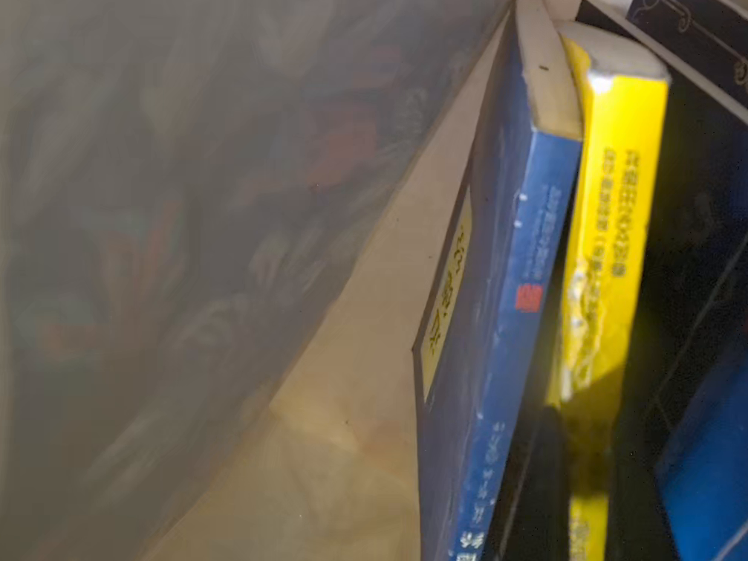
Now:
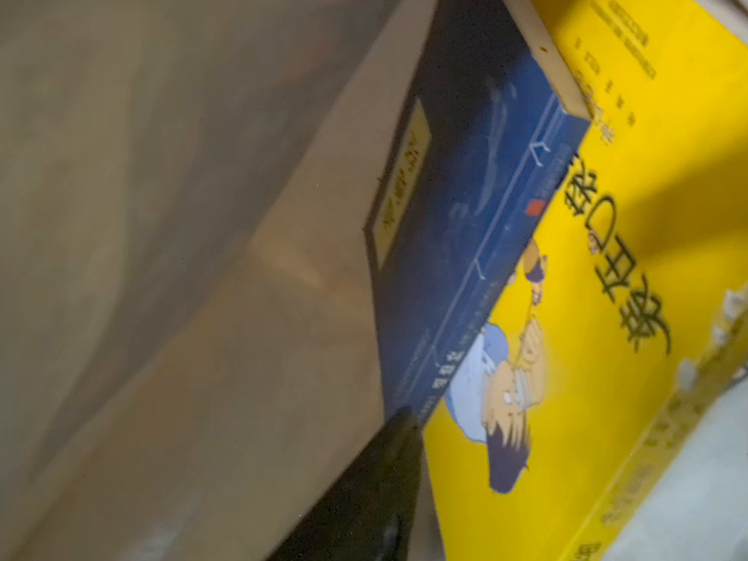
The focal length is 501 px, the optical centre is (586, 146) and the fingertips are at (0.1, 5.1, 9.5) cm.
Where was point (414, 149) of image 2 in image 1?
[461, 246]
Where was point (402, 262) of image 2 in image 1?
[443, 393]
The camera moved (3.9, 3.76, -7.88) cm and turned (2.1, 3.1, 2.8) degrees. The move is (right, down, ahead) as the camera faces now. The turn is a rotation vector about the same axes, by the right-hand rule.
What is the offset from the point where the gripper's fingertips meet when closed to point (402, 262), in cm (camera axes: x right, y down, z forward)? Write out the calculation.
Match in image 1: (443, 393)
Lens distortion: small
Corrected for the turn = (443, 393) rotated by (-2.1, -3.1, -2.8) degrees = (423, 428)
Parallax in y = 428 - 262 = 166 px
Pixels from centre = 428 - 146 = 282 px
Depth = (focal length · move down - pixels from centre · move ahead) / parallax = (501 · 3.76 - 282 · (-7.88)) / 166 = (1883.76 - (-2222.16)) / 166 = 4105.92 / 166 = 24.7 cm
Right of the camera ≈ -9.1 cm
Down from the camera ≈ 5.3 cm
From the fingertips = (right, down, depth) - fingertips = (-9.1, 5.3, 24.7) - (0.1, 5.1, 9.5) = (-9.2, 0.2, 15.2) cm
If I closed now, would that point be between the fingertips? no
